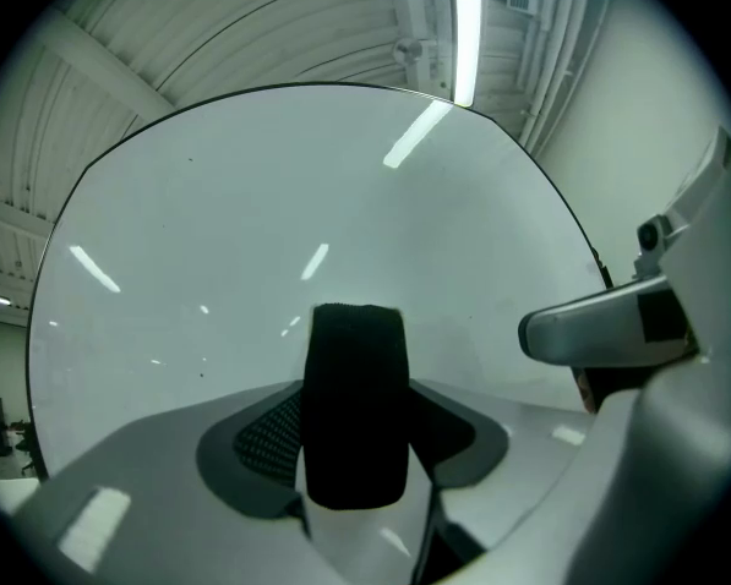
Along the camera's viewing axis, the point at (229, 204) is 12cm out.
The point at (344, 241) appears at a camera distance of 12cm.
The camera is separated from the point at (435, 354) by 11cm.
Looking through the camera, the point at (230, 204) is about 12cm away.
The distance between the camera and the point at (458, 378) comes out to 11cm.
